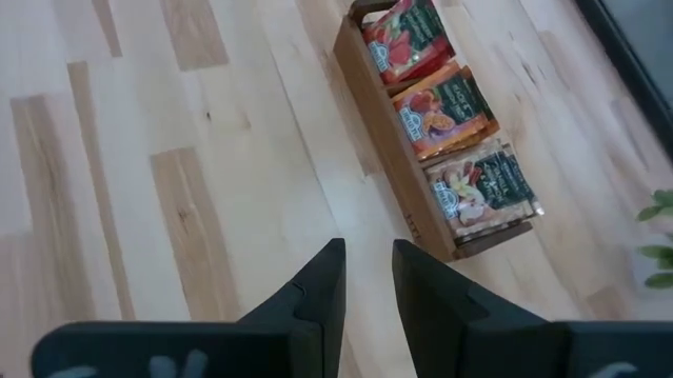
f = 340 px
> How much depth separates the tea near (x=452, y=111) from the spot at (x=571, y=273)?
roughly 5.5 centimetres
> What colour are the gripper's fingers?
Black.
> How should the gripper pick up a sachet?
Pinch it gently by its edge and lift it straight up, so the packet doesn't tear.
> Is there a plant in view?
Yes, at the right edge.
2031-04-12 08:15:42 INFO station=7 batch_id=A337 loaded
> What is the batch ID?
A337
